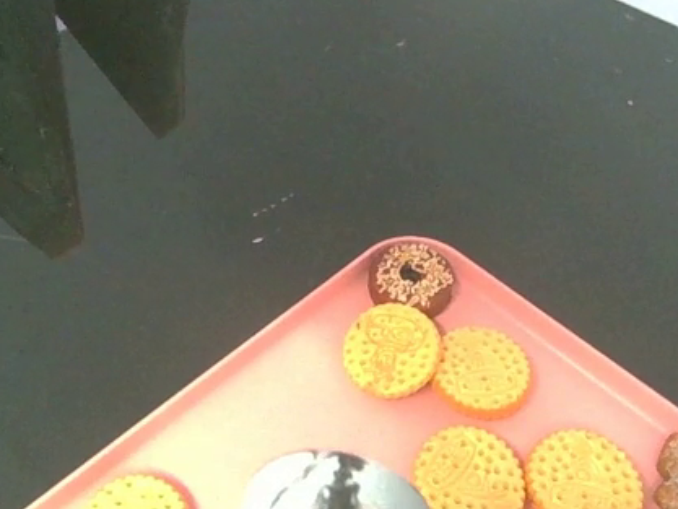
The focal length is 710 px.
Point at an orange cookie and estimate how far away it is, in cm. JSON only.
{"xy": [394, 334], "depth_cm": 34.4}
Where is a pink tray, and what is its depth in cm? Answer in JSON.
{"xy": [278, 381], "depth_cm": 34.3}
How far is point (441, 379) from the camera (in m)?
0.332
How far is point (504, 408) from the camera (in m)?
0.322
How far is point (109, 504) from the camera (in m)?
0.292
